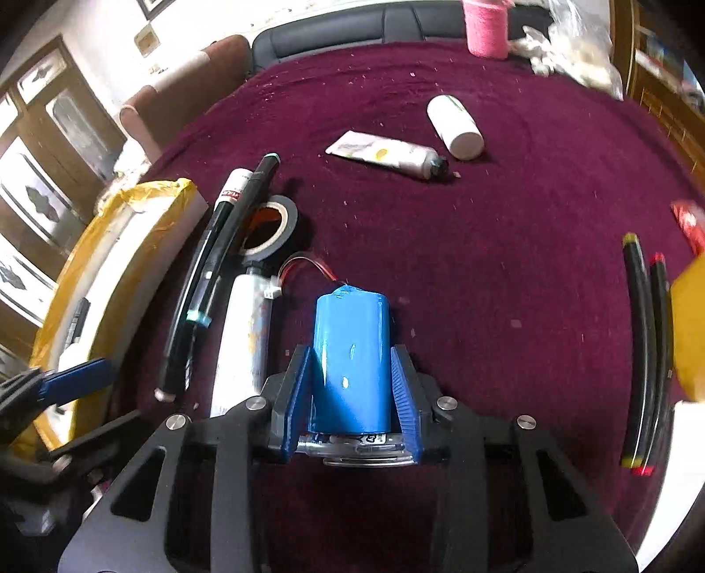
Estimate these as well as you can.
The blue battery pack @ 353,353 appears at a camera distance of 11.3 centimeters.
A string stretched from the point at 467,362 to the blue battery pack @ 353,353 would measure 5.5 centimeters.
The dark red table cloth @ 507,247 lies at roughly 13.8 centimeters from the camera.
